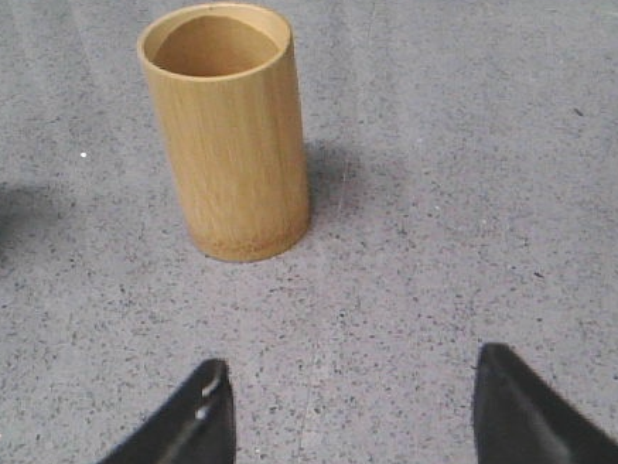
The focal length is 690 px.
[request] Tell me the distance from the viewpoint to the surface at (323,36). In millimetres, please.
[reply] 616mm
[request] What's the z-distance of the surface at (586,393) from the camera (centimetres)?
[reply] 34.1cm
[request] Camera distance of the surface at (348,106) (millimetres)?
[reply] 535mm
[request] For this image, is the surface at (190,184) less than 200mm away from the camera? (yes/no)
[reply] no
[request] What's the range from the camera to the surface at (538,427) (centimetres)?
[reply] 8.6cm
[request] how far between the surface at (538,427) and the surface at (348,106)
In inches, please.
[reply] 18.3in
